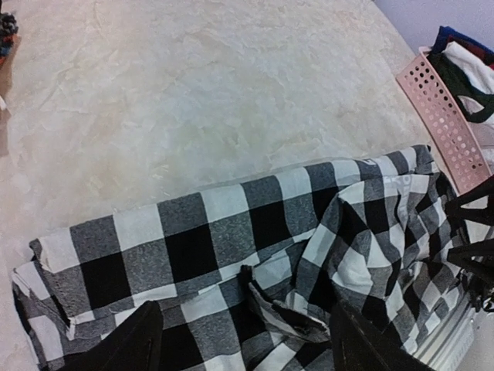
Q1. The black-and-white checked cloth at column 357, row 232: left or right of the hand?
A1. right

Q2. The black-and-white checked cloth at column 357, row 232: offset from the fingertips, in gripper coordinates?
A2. right 9.9 centimeters / down 4.5 centimeters / forward 11.6 centimeters

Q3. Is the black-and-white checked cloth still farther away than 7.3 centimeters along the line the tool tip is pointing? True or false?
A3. true

